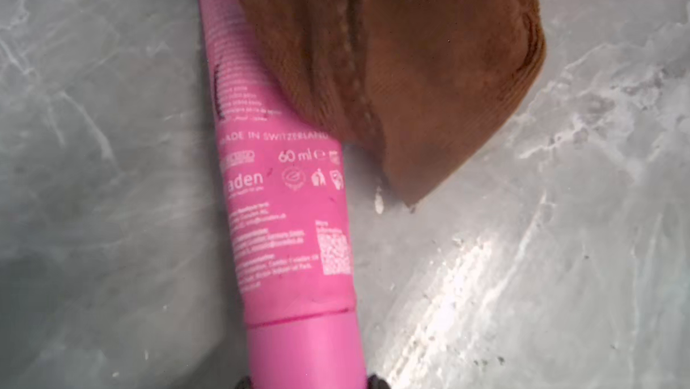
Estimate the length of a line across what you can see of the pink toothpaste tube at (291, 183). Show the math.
Actual span ≈ 3.4 cm
Edges: (224, 193), (343, 176)
Span in the image = √((343 - 224)² + (193 - 176)²) = 120 px
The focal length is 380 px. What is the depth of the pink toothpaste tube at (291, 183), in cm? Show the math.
Depth = focal length · actual span / span in the image = 380 · 3.4 / 120 = 10.8 cm
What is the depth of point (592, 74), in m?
0.15
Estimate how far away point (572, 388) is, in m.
0.12
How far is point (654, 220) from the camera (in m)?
0.14
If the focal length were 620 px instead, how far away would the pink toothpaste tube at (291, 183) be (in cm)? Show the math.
Depth = focal length · actual span / span in the image = 620 · 3.4 / 120 = 17.6 cm
